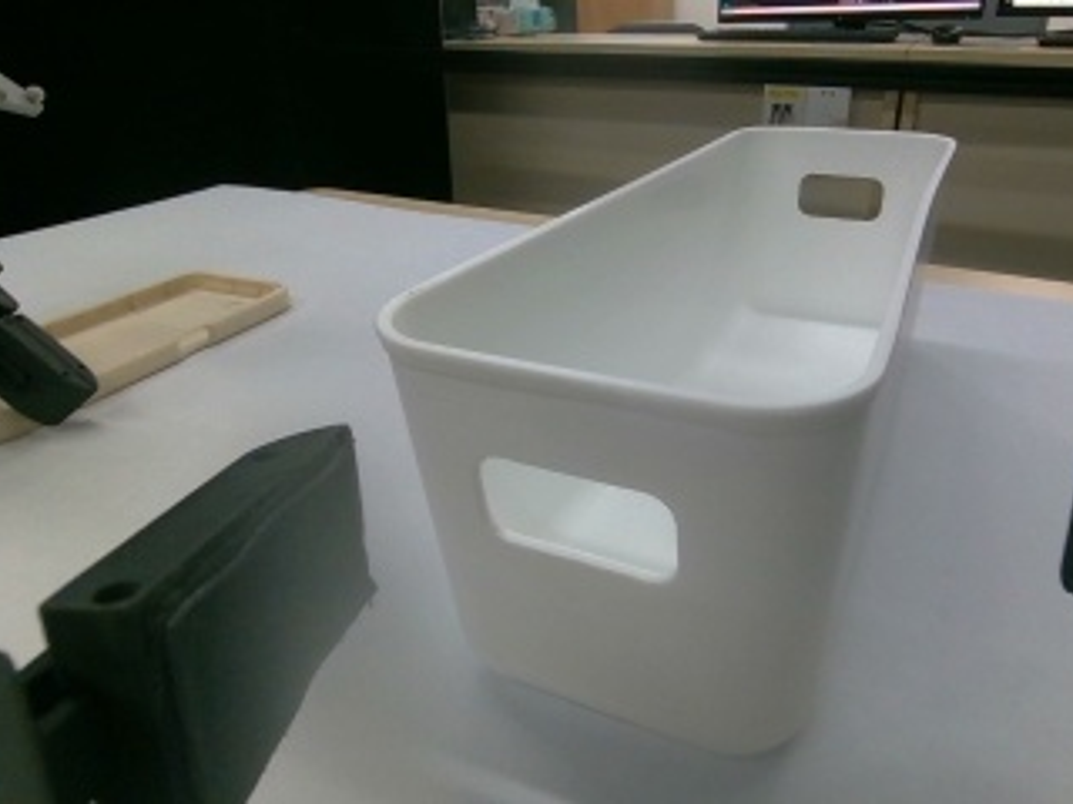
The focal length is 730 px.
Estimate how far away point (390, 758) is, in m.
0.165
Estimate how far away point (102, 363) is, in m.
0.346
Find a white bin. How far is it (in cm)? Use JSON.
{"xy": [675, 487], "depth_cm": 12.4}
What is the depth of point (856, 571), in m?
0.224
